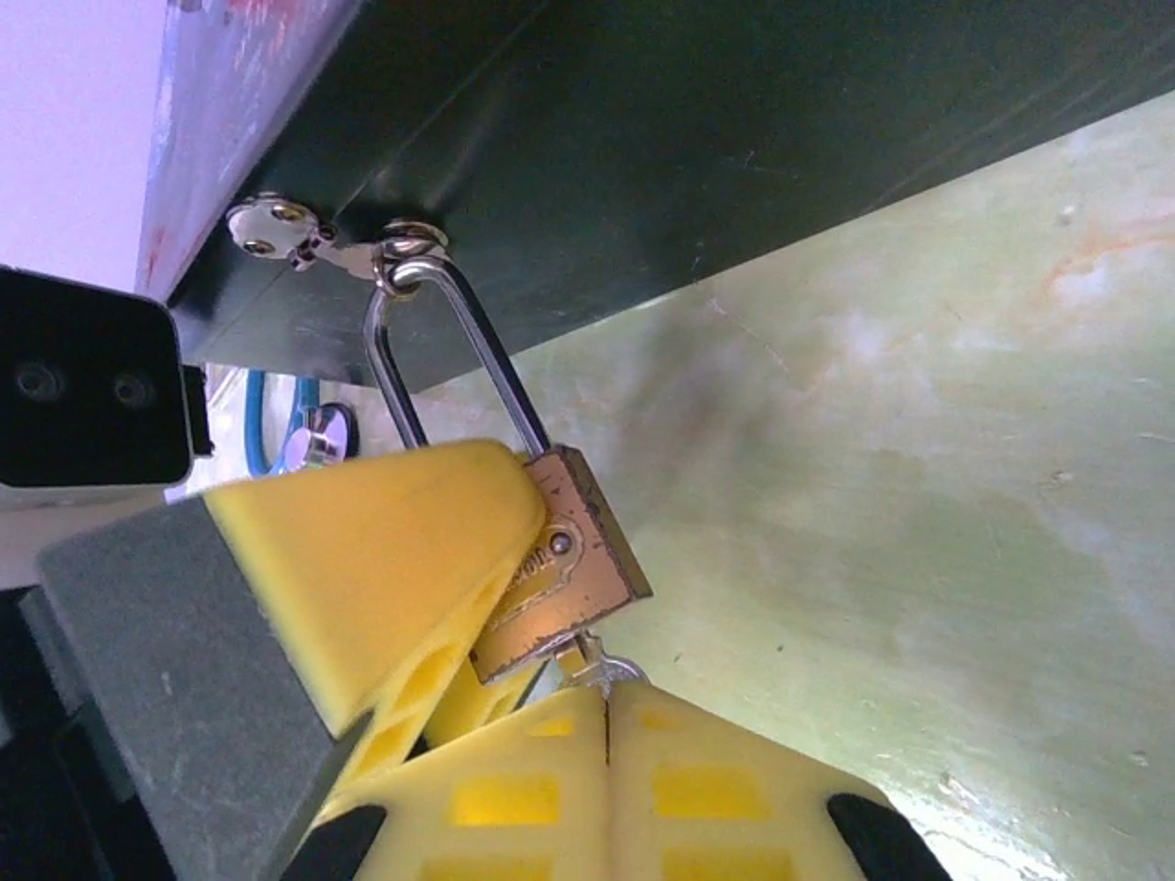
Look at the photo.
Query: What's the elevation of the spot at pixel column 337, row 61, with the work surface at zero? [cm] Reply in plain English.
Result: It's 8.3 cm up.
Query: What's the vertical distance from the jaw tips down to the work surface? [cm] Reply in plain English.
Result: I'd estimate 4.4 cm.
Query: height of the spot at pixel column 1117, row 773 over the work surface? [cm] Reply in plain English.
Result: It's 0.0 cm up.
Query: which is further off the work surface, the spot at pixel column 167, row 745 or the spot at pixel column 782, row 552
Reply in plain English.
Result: It's the spot at pixel column 167, row 745.
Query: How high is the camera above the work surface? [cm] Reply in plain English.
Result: The camera is at 10.7 cm.
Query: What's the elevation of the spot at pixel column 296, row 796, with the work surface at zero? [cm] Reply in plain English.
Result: Its height is 7.9 cm.
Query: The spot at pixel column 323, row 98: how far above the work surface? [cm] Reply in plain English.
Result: Its height is 8.2 cm.
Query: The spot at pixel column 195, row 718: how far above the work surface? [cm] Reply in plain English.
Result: It's 8.7 cm up.
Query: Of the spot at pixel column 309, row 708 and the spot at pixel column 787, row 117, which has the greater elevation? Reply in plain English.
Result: It's the spot at pixel column 309, row 708.
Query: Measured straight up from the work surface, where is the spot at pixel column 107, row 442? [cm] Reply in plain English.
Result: It's 9.4 cm up.
